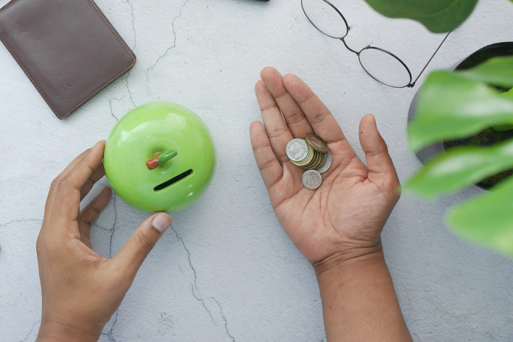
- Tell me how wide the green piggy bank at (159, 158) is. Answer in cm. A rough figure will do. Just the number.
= 9
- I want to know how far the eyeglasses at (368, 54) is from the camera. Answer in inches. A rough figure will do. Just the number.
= 21
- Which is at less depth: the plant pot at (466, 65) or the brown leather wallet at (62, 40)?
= plant pot
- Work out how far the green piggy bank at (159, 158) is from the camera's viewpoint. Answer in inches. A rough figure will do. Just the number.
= 17
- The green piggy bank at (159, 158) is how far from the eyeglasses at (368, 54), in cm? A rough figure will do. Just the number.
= 24
